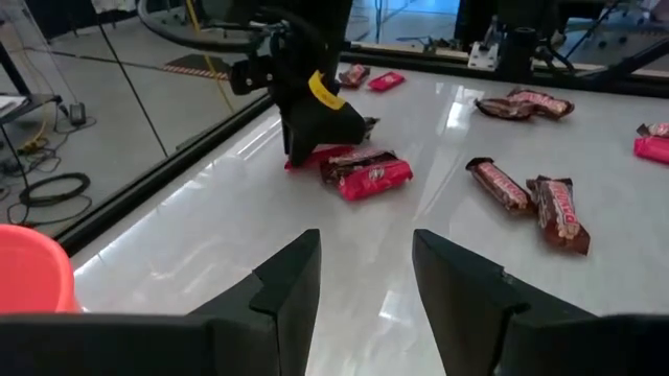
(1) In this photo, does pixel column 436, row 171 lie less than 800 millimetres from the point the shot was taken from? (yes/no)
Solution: yes
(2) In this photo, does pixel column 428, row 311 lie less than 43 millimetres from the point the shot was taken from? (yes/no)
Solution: no
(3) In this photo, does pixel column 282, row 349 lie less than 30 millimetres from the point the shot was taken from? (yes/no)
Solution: no
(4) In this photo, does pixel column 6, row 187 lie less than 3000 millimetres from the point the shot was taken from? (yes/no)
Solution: yes
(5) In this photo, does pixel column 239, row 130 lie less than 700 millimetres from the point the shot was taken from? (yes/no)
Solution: yes
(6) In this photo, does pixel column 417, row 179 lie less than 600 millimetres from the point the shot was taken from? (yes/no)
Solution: yes
